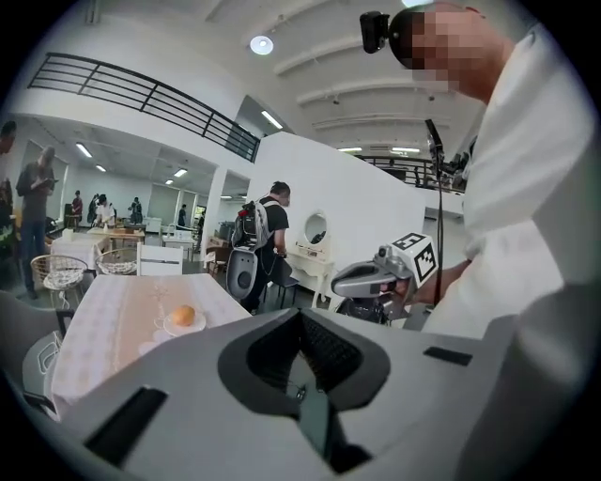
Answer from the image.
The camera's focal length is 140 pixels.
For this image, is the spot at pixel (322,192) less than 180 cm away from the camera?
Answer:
No.
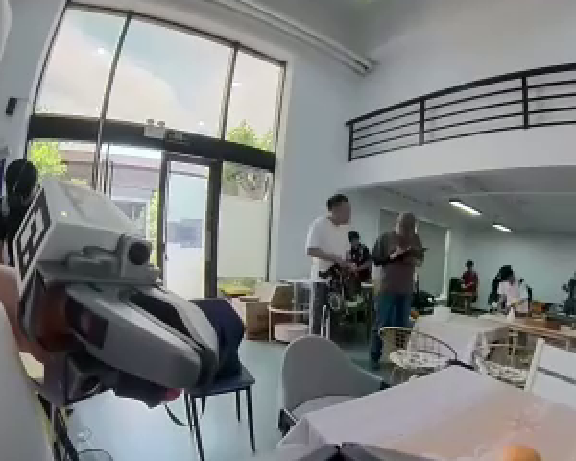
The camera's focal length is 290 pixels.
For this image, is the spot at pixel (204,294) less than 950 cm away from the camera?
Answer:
Yes.
